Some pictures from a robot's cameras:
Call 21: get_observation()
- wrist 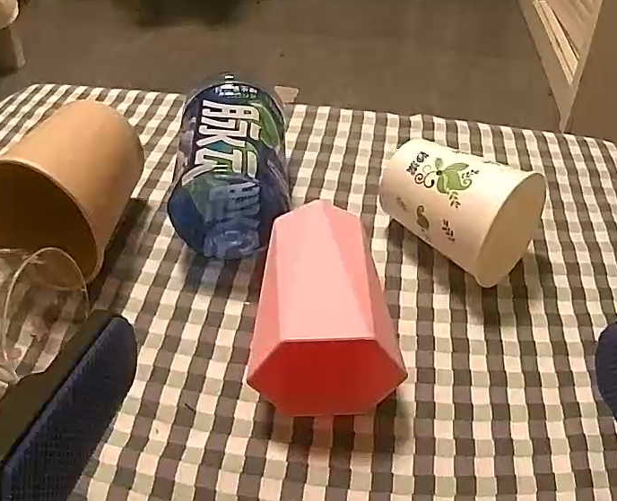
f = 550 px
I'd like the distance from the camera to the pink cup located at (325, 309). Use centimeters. 23.0 cm
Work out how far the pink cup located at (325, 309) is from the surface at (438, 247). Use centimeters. 10.4 cm
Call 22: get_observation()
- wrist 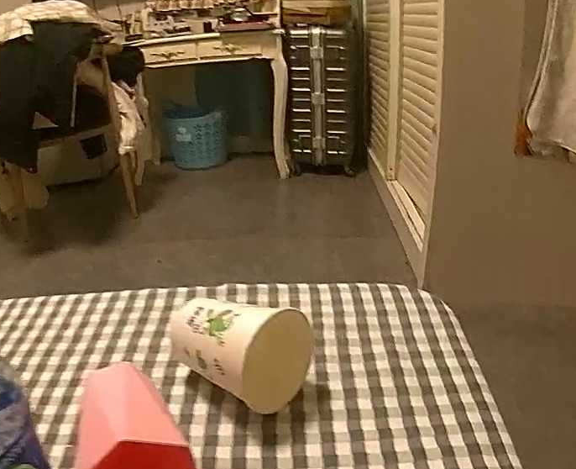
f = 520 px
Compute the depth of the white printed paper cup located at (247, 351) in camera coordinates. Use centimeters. 30.2 cm
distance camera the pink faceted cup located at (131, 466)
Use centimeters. 22.5 cm
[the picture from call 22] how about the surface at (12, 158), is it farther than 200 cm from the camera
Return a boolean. false
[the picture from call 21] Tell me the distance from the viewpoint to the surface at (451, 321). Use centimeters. 29.7 cm
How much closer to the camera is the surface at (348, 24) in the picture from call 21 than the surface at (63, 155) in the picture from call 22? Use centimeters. 61.8 cm
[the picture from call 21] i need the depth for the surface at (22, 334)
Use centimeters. 28.2 cm
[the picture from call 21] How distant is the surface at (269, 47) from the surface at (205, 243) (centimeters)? 144.9 cm
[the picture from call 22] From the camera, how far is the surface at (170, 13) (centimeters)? 234.3 cm
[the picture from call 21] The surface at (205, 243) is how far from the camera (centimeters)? 30.8 cm
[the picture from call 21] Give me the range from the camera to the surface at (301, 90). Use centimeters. 144.2 cm
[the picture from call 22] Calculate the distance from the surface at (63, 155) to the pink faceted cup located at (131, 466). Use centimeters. 242.7 cm
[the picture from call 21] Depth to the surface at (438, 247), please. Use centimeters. 30.6 cm
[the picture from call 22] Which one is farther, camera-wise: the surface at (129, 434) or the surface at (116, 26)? the surface at (116, 26)
